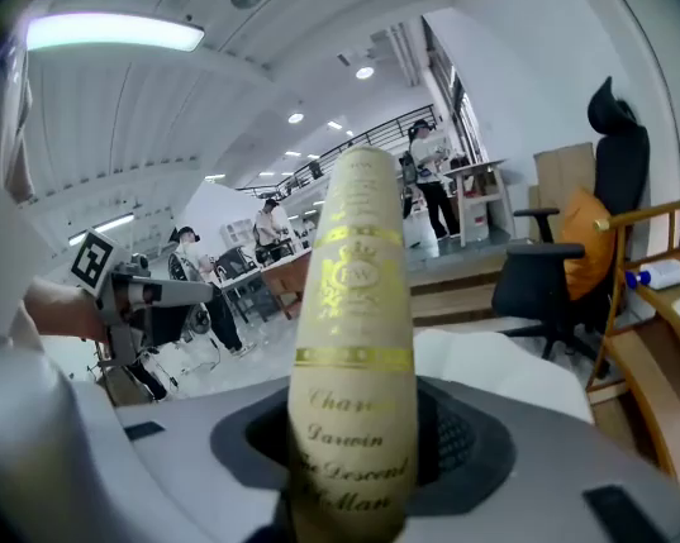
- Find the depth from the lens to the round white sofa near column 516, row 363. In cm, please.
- 37.3 centimetres
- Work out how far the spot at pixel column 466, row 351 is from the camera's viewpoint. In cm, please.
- 53.3 centimetres
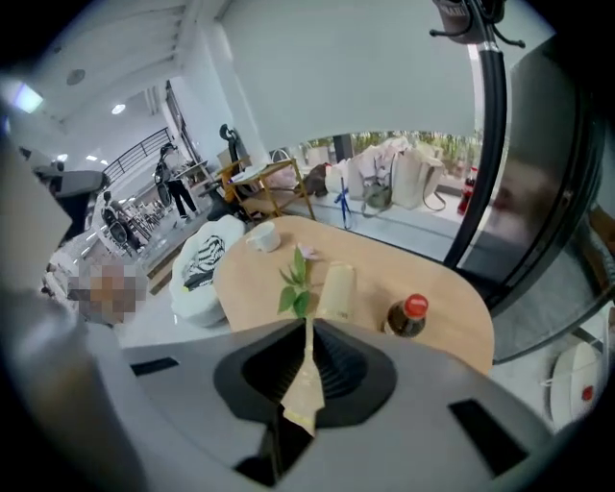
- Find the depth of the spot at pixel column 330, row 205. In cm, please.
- 102.0 centimetres
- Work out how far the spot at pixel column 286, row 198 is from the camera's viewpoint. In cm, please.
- 101.9 centimetres
